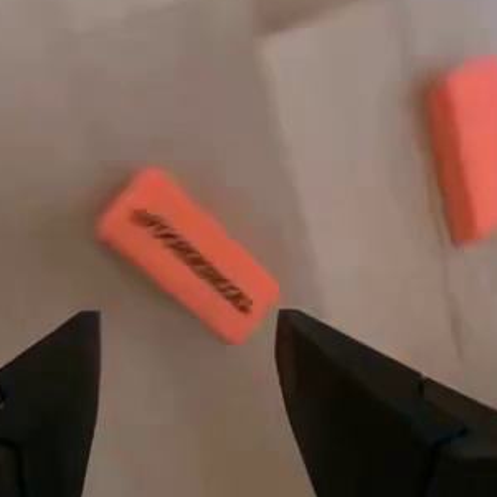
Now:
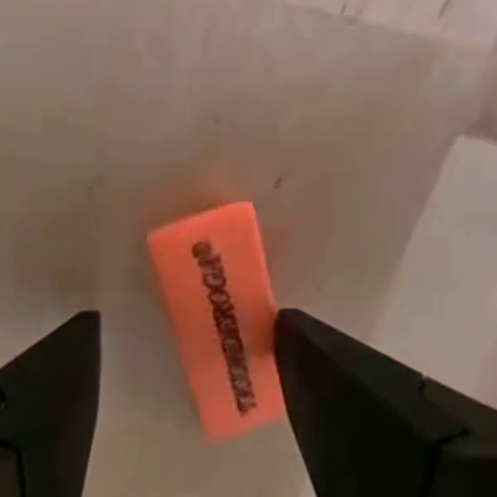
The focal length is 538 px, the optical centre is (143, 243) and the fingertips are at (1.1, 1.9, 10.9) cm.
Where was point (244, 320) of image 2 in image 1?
[207, 248]
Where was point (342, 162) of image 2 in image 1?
[196, 108]
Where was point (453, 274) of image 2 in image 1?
[326, 133]
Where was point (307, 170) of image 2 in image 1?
[177, 126]
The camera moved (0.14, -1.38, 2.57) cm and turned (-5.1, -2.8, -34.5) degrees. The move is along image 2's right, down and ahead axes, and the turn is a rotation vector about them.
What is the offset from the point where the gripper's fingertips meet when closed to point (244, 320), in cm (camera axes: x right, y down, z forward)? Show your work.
Match in image 1: (207, 248)
Lens distortion: small
With the camera's turn undone = (207, 248) rotated by (5.1, 2.8, 34.5) degrees = (232, 246)
Shift in y = 246 - 320 = -74 px
Pixels from centre = 246 - 243 = 3 px
Depth = (focal length × move down - pixels from centre × move ahead) / shift = (538 × (-1.38) - 3 × 2.57) / (-74) = (-742.44 - 7.71) / (-74) = -750.15 / (-74) = 10.1 cm
Right of the camera = (x - centre x) × depth / focal length = (244 - 143) × 10.1 / 538 = 1.9 cm
Down from the camera = (y - centre y) × depth / focal length = (320 - 243) × 10.1 / 538 = 1.4 cm
Offset = (right, down, depth) - fingertips = (1.9, 1.4, 10.1) - (1.1, 1.9, 10.9) = (0.8, -0.5, -0.8) cm
Between the fingers? yes
